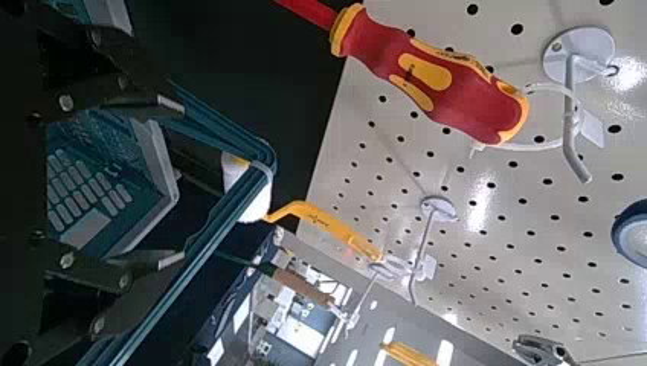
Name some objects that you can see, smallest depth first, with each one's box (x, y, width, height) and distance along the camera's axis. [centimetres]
- red and yellow screwdriver: [276, 0, 254, 145]; 14.7 cm
- white metal pegboard hook: [491, 27, 129, 156]; 18.8 cm
- white metal pegboard hook: [407, 197, 51, 110]; 32.5 cm

